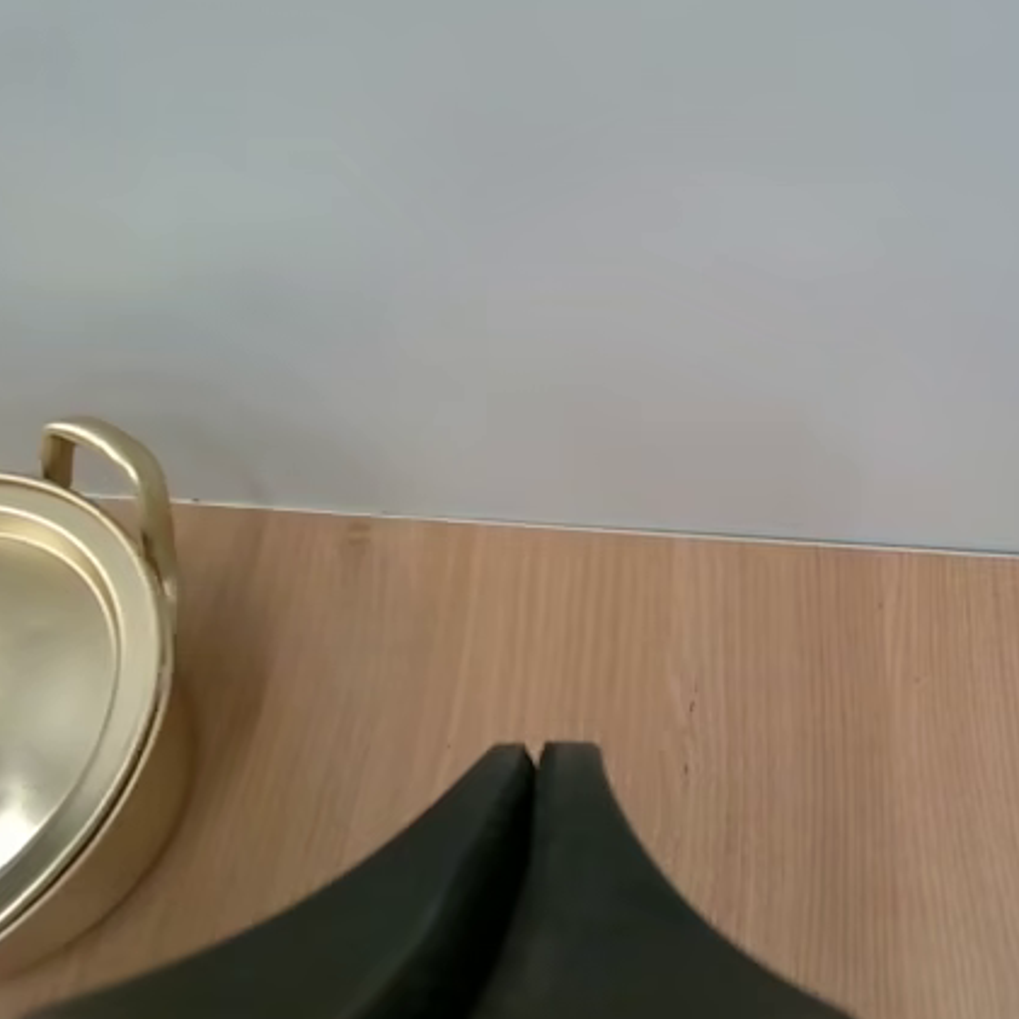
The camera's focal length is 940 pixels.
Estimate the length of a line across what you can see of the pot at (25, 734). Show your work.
Real size ≈ 15.2 cm
Edge pixels: (29, 478), (29, 962)
Apparent size = 962 − 478 = 484 px
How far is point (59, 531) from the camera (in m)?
0.297
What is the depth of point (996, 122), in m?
0.221
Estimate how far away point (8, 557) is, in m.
0.297
